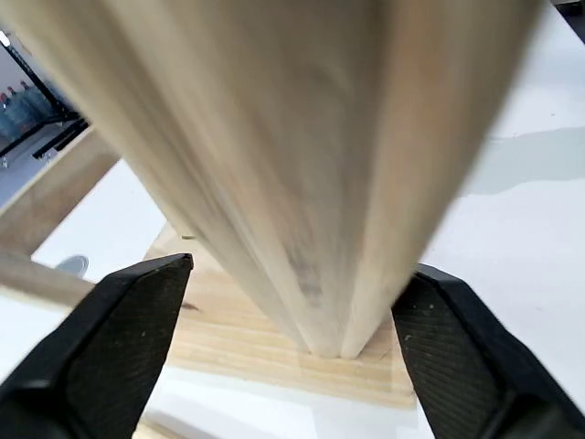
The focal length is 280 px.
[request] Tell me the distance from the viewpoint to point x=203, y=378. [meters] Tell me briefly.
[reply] The distance between the lens and point x=203, y=378 is 0.206 m.
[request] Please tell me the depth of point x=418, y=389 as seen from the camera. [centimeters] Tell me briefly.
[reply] Along the camera's viewing axis, point x=418, y=389 is 7.4 cm out.
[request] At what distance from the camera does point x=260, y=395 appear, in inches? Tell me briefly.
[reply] Point x=260, y=395 lies at roughly 7.4 in from the camera.
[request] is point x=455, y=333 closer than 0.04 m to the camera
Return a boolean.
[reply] false
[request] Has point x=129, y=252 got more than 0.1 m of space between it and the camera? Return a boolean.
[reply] true
